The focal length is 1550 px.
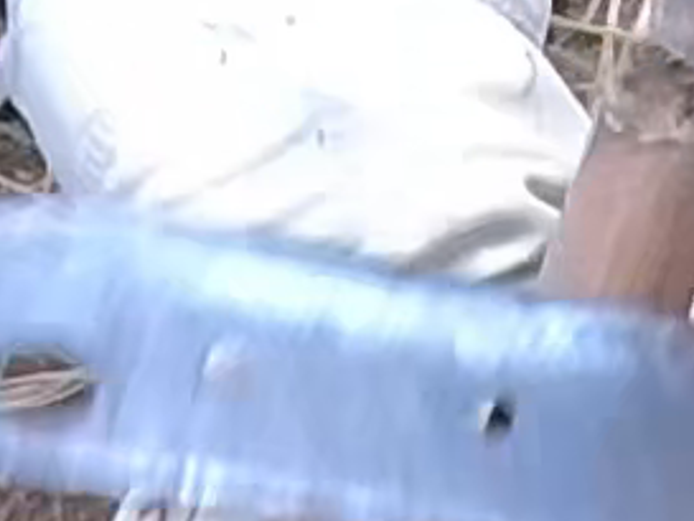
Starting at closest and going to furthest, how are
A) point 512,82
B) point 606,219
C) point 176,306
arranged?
point 176,306
point 606,219
point 512,82

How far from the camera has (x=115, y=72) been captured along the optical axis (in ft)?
1.814

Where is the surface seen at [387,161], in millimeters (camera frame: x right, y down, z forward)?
(12, -28, 442)

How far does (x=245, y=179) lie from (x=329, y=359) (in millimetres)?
171

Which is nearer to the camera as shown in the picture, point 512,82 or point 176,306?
point 176,306

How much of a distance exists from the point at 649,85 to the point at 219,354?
13.0 centimetres

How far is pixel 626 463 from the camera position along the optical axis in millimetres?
313

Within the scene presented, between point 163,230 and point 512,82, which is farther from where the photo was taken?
point 512,82

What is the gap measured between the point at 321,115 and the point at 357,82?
14mm

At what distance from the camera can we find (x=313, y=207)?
1.473 ft

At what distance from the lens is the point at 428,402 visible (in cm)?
31.2

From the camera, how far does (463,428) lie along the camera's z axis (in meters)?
0.310

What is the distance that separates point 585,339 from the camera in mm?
330

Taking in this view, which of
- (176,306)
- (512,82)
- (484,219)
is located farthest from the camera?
(512,82)

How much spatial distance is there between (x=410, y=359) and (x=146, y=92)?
247mm

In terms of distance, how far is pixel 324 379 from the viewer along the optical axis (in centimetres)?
31.0

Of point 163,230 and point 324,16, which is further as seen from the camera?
point 324,16

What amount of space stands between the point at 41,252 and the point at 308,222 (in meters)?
0.132

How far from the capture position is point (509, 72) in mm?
474

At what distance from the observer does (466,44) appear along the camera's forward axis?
0.479 metres

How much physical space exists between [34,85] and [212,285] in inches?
11.56

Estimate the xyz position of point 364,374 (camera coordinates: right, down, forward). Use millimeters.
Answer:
(4, 23, 312)

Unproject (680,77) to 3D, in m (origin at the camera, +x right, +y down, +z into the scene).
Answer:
(0.081, -0.045, 0.372)
